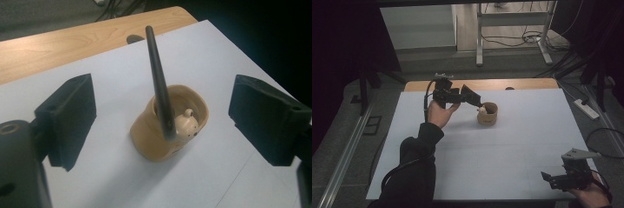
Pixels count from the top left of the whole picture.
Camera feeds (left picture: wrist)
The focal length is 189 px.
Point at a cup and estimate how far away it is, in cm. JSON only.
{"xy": [158, 138], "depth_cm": 21.4}
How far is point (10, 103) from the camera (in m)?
0.237
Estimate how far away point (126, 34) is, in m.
0.414
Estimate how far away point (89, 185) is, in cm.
21.7
